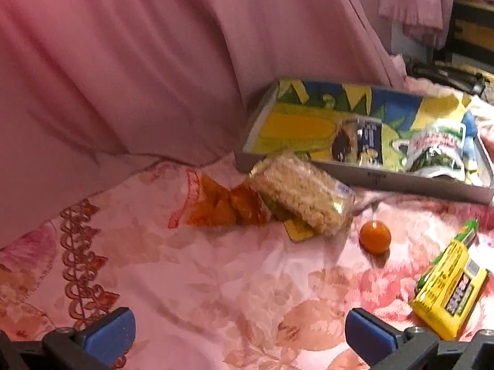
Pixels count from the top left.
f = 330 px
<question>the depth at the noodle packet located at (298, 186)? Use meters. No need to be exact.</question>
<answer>0.33 meters</answer>
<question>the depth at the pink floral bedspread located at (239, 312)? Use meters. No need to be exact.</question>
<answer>0.27 meters</answer>
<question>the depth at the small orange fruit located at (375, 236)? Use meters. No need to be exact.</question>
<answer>0.31 meters</answer>
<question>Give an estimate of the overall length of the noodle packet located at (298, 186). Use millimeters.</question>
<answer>114 millimeters</answer>
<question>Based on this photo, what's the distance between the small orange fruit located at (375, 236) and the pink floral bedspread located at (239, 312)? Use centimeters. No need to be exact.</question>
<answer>15 centimeters</answer>
